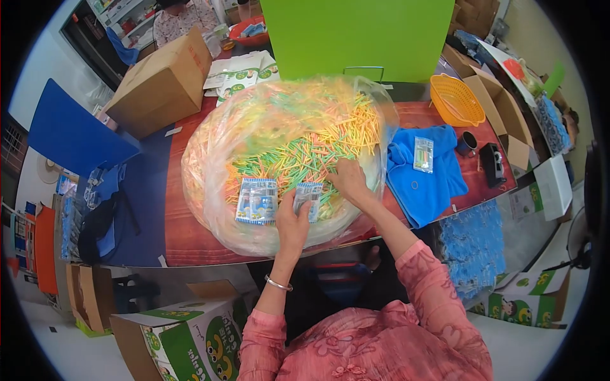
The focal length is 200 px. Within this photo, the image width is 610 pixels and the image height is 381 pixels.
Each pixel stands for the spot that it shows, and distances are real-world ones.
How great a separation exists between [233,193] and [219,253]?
7.14 inches

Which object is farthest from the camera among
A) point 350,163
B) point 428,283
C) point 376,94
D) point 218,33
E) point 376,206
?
point 218,33

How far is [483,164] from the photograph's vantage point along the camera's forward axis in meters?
0.460

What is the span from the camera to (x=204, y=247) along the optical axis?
503 mm

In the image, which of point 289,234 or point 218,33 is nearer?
point 289,234

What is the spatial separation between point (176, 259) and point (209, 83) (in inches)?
26.26

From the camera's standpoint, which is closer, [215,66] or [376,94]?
[376,94]

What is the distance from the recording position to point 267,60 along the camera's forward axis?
0.640 m

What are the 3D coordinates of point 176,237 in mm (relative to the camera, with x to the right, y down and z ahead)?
(-387, 146, 519)

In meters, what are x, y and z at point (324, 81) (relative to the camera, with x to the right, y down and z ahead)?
(0.080, -0.353, 0.561)

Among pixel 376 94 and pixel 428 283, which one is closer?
pixel 428 283

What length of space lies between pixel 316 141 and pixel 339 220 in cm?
22.4

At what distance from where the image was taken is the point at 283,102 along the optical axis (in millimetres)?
504

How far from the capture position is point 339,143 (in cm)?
51.5

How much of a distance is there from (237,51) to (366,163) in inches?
32.19

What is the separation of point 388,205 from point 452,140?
31.3 cm

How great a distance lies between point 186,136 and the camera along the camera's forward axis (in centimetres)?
63.2

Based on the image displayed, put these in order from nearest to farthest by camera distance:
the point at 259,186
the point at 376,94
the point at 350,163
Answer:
the point at 350,163 < the point at 259,186 < the point at 376,94

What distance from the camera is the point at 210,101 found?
0.671m

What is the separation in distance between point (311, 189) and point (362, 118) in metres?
0.268

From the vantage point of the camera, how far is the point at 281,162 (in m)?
0.520

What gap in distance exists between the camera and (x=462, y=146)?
1.611 feet

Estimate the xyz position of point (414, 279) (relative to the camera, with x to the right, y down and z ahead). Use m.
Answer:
(0.217, 0.167, 0.297)
